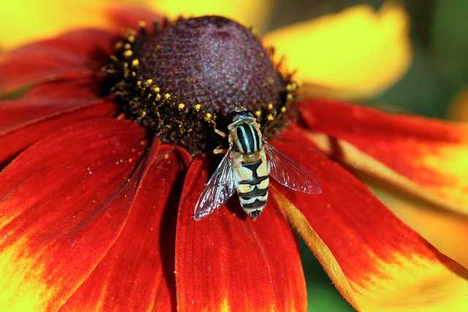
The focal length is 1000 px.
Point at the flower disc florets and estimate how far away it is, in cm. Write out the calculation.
Position in the image: (197, 79)
Edge pixels: (104, 71), (295, 88)
Apparent size = sqrt((295 - 104)^2 + (88 - 71)^2) = 192 px
Real size ≈ 2.2 cm
Distance = focal length * real size / apparent size = 1000 * 2.2 / 192 = 11.5 cm
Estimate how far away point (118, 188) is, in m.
0.11
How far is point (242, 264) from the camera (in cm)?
10.3
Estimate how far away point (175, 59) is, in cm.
11.5
